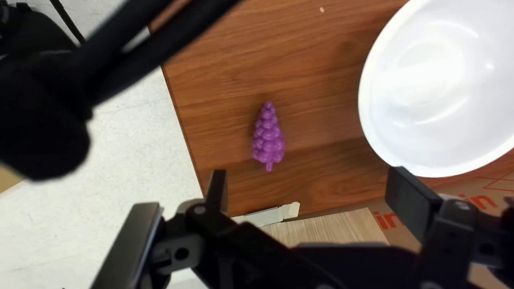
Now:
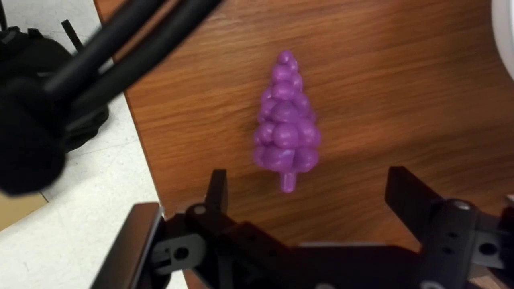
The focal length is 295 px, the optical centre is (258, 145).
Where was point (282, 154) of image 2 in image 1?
[266, 154]
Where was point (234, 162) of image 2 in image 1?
[239, 154]
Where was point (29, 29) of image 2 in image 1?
[17, 3]
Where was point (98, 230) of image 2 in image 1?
[95, 185]
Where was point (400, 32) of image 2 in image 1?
[326, 90]
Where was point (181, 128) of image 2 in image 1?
[210, 137]
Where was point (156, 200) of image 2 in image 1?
[147, 158]
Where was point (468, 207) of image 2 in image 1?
on the gripper
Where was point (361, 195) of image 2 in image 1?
[305, 170]
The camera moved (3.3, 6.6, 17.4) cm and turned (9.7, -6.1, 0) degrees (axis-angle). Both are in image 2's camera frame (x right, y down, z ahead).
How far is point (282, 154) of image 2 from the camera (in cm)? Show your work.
Same point in image 1: (266, 154)
Lens distortion: small
Corrected for the turn = (266, 154) rotated by (-9.7, 6.1, 0) degrees = (298, 205)
Shift in y = 205 − 154 = 51 px
Pixels from centre = 205 − 145 = 60 px
Depth = (focal length × move down − pixels from centre × move ahead) / shift = (295 × 6.6 − 60 × 17.4) / 51 = (1947 − 1044) / 51 = 903 / 51 = 17.7 cm
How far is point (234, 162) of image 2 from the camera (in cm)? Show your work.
Same point in image 1: (239, 154)
Lens distortion: small
Corrected for the turn = (239, 154) rotated by (-9.7, 6.1, 0) degrees = (270, 205)
Shift in y = 205 − 162 = 43 px
Pixels from centre = 205 − 145 = 60 px
Depth = (focal length × move down − pixels from centre × move ahead) / shift = (295 × 6.6 − 60 × 17.4) / 43 = (1947 − 1044) / 43 = 903 / 43 = 21.0 cm
